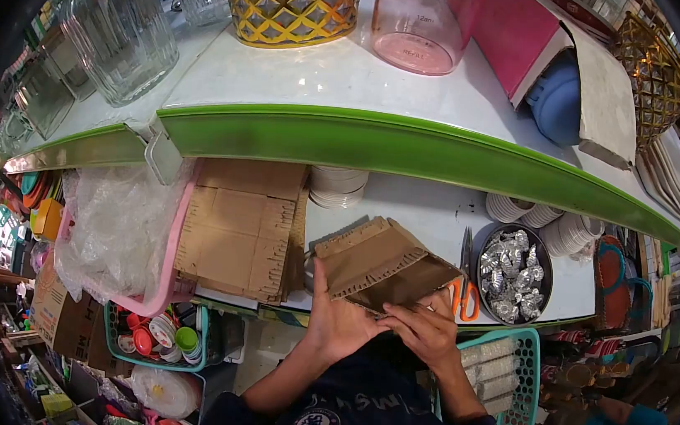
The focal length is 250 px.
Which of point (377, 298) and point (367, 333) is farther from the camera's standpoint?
point (377, 298)

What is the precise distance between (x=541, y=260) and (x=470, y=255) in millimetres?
201

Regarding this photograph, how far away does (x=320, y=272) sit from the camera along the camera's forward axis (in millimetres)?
307

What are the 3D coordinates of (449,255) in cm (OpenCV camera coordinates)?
(21.3, 8.3, 45.6)

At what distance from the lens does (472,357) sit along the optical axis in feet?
1.653

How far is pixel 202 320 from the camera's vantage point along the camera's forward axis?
615 mm

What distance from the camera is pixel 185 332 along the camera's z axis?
2.039ft

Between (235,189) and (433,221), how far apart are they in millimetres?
374

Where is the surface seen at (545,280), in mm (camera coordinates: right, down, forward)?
(460, 150, 416)

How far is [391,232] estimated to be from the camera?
38.7 cm

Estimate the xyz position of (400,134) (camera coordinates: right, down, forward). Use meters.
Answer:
(0.030, -0.040, 0.121)

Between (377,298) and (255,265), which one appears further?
(377,298)

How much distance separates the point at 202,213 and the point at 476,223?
511mm

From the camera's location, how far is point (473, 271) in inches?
17.05

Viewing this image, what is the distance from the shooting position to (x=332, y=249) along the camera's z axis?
1.312 ft

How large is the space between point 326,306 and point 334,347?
57 mm

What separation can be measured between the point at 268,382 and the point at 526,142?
0.415m

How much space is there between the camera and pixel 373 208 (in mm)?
485

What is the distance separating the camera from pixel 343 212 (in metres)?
0.495

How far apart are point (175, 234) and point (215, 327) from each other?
1.885 ft
